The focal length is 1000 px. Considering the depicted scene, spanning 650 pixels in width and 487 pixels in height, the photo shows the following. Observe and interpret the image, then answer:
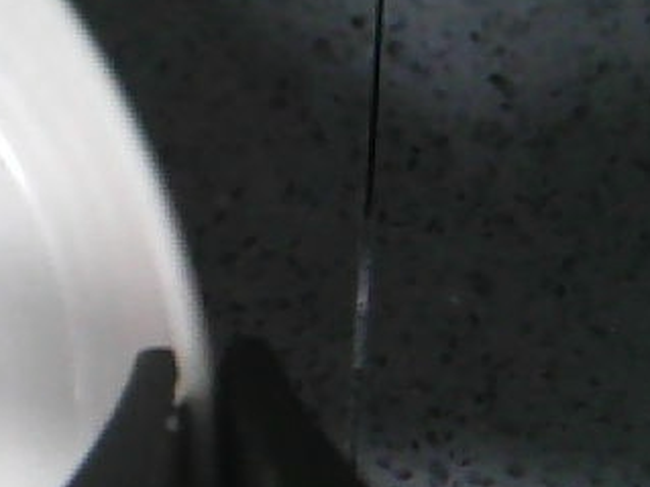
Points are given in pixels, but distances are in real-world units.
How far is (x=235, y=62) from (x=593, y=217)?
2.42 inches

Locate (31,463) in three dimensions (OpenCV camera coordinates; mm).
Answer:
(-45, 34, 153)

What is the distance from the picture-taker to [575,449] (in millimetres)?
172

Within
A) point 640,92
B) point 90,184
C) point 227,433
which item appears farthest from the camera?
point 640,92

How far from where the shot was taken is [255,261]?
6.58 inches

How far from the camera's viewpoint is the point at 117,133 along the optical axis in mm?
137

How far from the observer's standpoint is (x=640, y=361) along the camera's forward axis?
6.65 inches

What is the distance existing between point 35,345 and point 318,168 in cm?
5.3

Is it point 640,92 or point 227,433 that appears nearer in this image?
point 227,433

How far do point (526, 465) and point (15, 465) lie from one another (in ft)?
0.27

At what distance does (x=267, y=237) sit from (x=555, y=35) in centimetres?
5.5

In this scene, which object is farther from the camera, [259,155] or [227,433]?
[259,155]

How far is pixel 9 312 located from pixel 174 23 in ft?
0.17

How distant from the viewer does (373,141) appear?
0.536ft

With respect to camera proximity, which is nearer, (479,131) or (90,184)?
(90,184)

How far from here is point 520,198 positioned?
0.540 feet

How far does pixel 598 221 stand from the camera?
0.17 meters

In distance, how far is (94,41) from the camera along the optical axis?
16.1 cm

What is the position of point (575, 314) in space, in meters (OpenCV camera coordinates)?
(0.039, 0.011, 0.168)

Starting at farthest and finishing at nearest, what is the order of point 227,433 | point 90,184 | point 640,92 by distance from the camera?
point 640,92, point 90,184, point 227,433

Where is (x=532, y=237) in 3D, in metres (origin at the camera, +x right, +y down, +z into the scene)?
(0.033, -0.001, 0.166)

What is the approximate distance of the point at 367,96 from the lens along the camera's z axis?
162 mm
